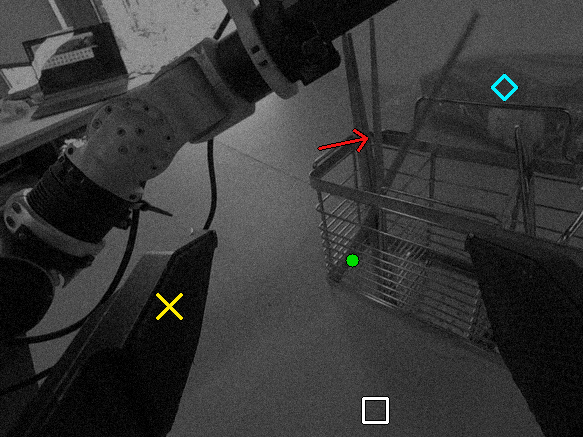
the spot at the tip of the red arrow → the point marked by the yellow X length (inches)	10.8
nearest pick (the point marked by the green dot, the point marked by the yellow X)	point marked by the yellow X
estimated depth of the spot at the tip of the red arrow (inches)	12.3
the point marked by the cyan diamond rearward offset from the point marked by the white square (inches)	8.5
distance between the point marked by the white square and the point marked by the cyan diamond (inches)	17.7
